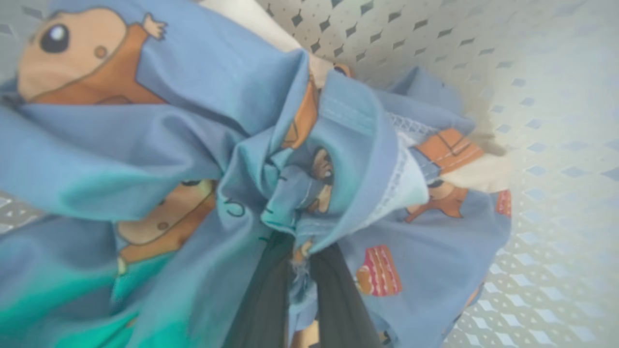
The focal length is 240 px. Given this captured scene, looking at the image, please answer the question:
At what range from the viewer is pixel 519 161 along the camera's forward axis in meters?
0.130

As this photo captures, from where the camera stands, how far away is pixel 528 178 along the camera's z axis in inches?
5.13

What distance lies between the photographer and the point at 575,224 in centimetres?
11.6

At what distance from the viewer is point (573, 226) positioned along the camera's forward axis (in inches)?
4.61

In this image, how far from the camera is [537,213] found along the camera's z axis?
13.3 cm

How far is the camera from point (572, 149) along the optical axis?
10.7 cm

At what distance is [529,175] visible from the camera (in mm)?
129
